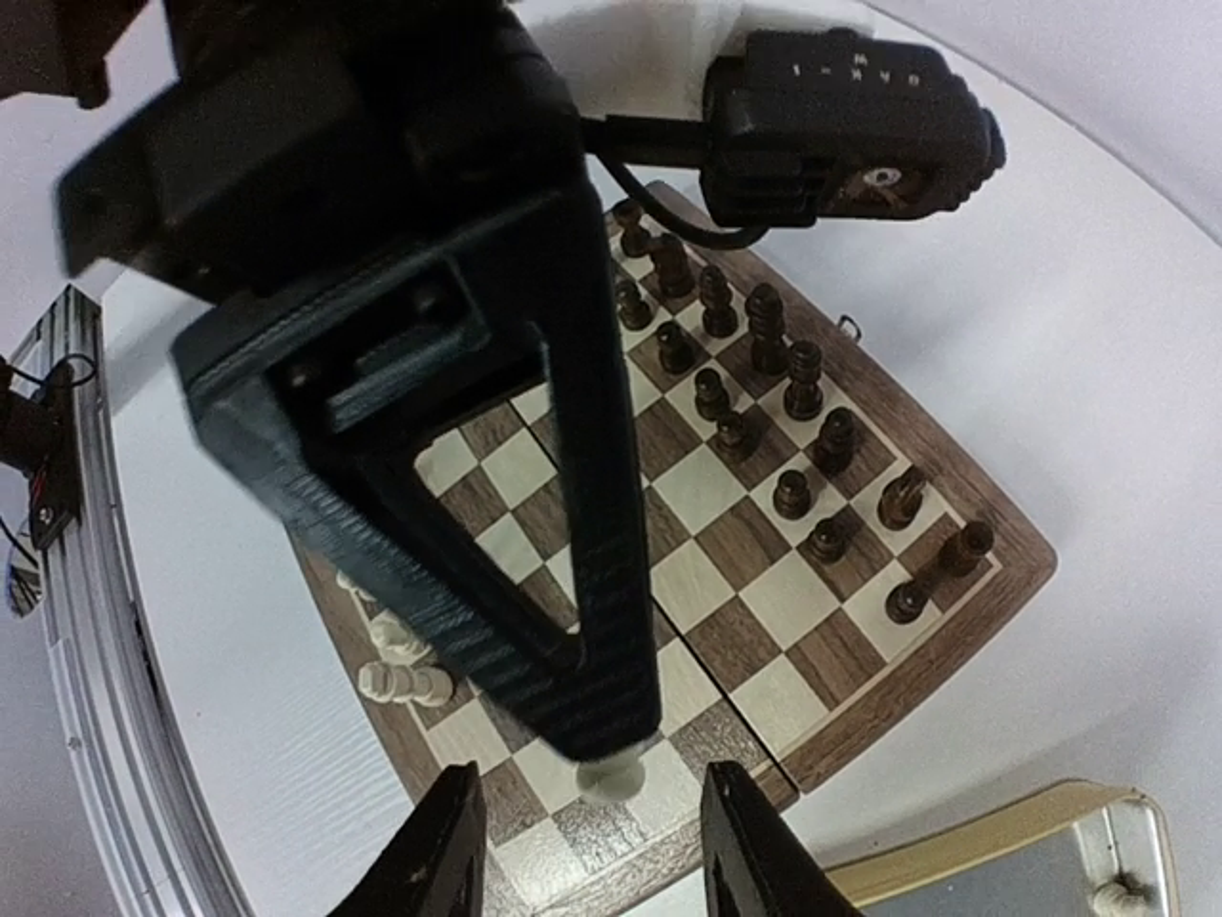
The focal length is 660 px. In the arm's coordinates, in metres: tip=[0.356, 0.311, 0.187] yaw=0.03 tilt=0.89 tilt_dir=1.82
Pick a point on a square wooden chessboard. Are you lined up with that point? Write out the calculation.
Square wooden chessboard: at (787, 667)
Going straight down, the gripper lands at: (704, 748)
Gap right in the picture: about 0.035 m
Gap up in the picture: about 0.029 m
Picture right, in the arm's axes = (cos(yaw), sin(yaw)) = (cos(0.03), sin(0.03)) = (1.000, 0.030)
Picture up, in the arm's axes = (-sin(yaw), cos(yaw)) = (-0.030, 1.000)
Move = gap right * picture right + gap up * picture up = 0.035 * (1.000, 0.030) + 0.029 * (-0.030, 1.000) = (0.034, 0.030) m
Goal = tip + move = (0.356, 0.311) + (0.034, 0.030) = (0.390, 0.341) m
Distance to move = sqrt(0.034^2 + 0.030^2) = 0.045 m
Lined up (within 0.02 m)? 0.045 >= 0.02, so no
